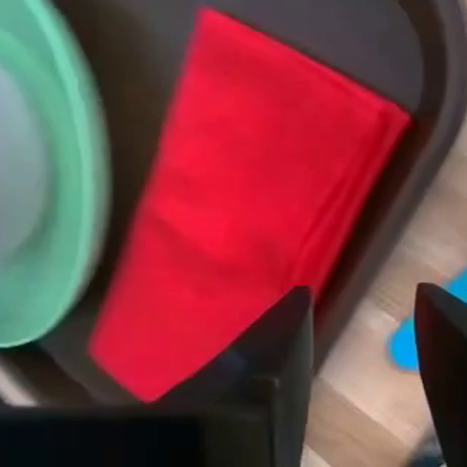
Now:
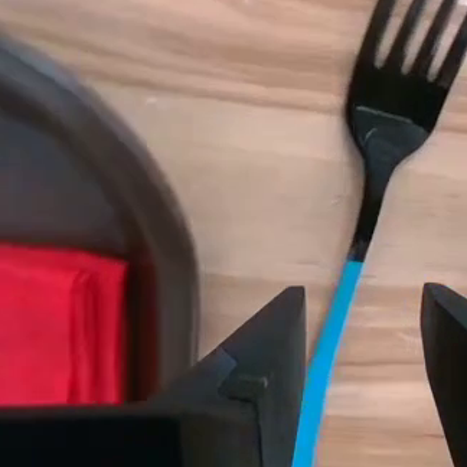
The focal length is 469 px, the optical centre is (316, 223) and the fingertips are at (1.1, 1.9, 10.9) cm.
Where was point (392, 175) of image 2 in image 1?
out of view
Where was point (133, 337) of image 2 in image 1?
[388, 172]
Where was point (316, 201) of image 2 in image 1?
out of view
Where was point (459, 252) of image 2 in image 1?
out of view
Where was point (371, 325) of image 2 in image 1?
out of view
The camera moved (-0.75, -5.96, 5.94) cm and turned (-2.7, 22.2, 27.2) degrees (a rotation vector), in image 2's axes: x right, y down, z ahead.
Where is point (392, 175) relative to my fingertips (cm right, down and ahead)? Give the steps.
Same point in image 1: out of view, so can't triangulate
Estimated depth ≈ 13.2 cm
Right of the camera = (x − centre x) × depth ÷ focal length = (392 − 316) × 13.2 ÷ 469 = 2.1 cm
Down from the camera = (y − centre y) × depth ÷ focal length = (175 − 223) × 13.2 ÷ 469 = -1.4 cm
Offset = (right, down, depth) − fingertips = (2.1, -1.4, 13.2) − (1.1, 1.9, 10.9) = (1.0, -3.3, 2.3) cm
Between the fingers? no
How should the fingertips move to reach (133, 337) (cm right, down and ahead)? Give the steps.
Same point in image 1: (388, 172)
Lens distortion: small
Without the rotation = (388, 172) rotated by (2.7, -22.2, -27.2) degrees = (172, 164)
Disparity in y = 164 − 337 = -173 px
Pixels from centre = 164 − 223 = -59 px
Depth = (focal length × move down − pixels from centre × move ahead) ÷ disparity = (469 × (-5.96) − (-59) × 5.94) ÷ (-173) = (-2795.24 − (-350.46)) ÷ (-173) = -2444.78 ÷ (-173) = 14.1 cm
Right of the camera = (x − centre x) × depth ÷ focal length = (133 − 316) × 14.1 ÷ 469 = -5.5 cm
Down from the camera = (y − centre y) × depth ÷ focal length = (337 − 223) × 14.1 ÷ 469 = 3.4 cm
Offset = (right, down, depth) − fingertips = (-5.5, 3.4, 14.1) − (1.1, 1.9, 10.9) = (-6.6, 1.5, 3.2) cm
Between the fingers? no
